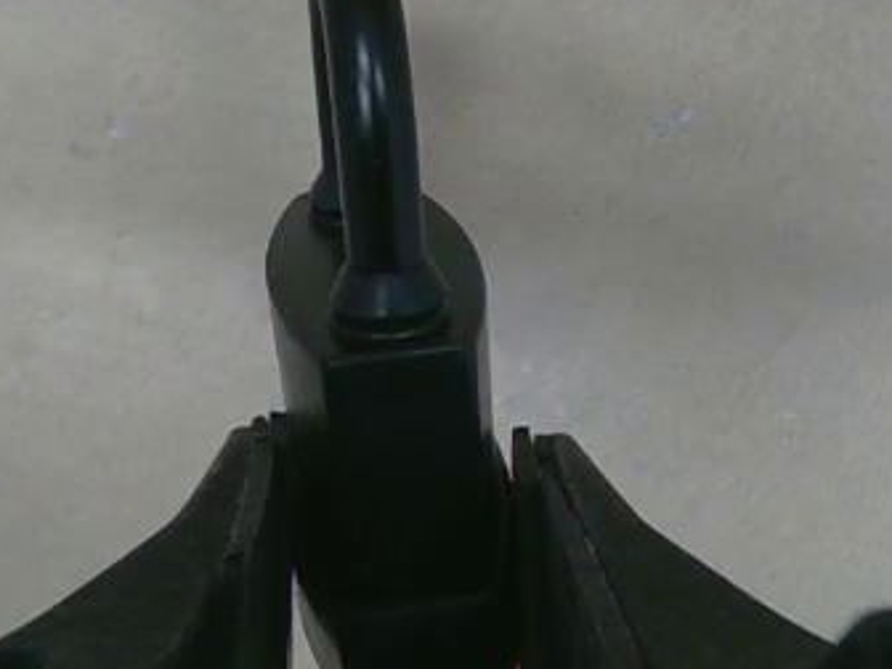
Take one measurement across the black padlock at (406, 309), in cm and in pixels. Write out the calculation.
Actual size ≈ 2.2 cm
Edges: (277, 324), (485, 301)
Size in the image = √((485 - 277)² + (324 - 301)²) = 209 px
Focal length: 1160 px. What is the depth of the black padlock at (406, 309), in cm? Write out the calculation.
Depth = focal length · actual size / size in the image = 1160 · 2.2 / 209 = 12.2 cm
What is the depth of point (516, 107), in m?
0.19
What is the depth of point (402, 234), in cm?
11.5
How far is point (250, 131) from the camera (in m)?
0.19
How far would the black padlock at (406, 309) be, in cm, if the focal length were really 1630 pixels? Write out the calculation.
Depth = focal length · actual size / size in the image = 1630 · 2.2 / 209 = 17.2 cm
